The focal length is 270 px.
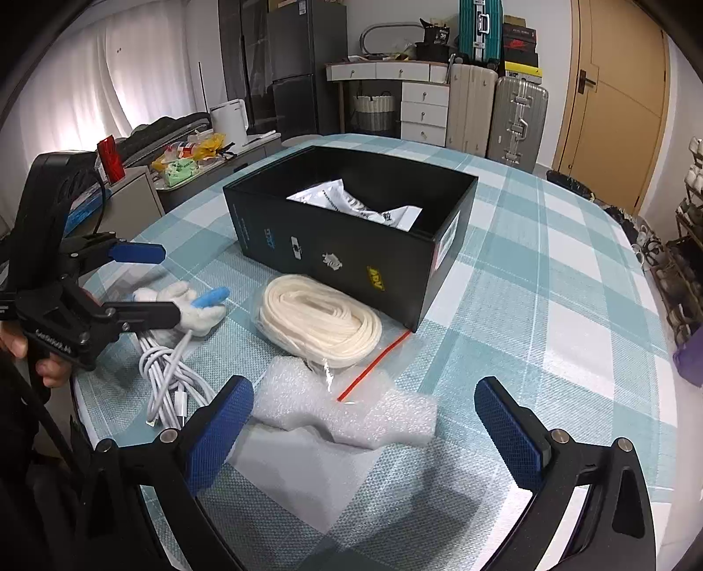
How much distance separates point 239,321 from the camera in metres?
0.19

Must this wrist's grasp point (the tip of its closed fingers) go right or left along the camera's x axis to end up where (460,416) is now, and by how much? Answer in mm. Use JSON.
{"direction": "right", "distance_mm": 54}

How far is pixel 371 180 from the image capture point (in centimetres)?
24.5

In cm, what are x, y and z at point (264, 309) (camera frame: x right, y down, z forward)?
(-6.2, 0.3, 16.0)

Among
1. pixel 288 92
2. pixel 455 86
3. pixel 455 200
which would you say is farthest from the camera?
pixel 288 92

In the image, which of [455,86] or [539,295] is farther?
[455,86]

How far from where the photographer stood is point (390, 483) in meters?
0.12

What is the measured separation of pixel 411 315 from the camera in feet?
0.55

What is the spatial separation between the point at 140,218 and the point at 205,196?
44.9cm

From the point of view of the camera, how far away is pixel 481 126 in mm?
1374

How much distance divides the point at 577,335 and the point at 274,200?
0.835ft

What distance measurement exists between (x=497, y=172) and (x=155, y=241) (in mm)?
559

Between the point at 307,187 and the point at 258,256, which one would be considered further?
the point at 307,187

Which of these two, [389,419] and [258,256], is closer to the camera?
[389,419]

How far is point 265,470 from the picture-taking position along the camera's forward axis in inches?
4.64

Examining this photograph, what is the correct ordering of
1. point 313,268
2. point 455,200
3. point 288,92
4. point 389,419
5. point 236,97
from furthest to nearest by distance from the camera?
point 236,97 > point 288,92 > point 455,200 > point 313,268 > point 389,419

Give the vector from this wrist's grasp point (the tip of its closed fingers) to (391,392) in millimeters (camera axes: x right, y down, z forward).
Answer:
(12, 8, 2)

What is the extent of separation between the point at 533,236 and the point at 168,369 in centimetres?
36.2

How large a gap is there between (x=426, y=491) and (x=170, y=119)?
270.8 cm

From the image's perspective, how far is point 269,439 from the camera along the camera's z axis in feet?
0.43

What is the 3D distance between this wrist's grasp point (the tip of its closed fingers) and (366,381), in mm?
8

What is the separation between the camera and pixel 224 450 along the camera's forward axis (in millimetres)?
75

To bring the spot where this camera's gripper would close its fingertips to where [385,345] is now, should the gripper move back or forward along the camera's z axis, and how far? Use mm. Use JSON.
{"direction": "forward", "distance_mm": 44}

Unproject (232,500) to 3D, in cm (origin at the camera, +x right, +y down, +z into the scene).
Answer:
(-7.1, 10.5, 10.4)

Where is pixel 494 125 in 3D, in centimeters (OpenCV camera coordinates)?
(84.7, -116.6, 132.6)

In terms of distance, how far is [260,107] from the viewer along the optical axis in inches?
82.36

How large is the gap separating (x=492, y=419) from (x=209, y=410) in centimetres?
10.4
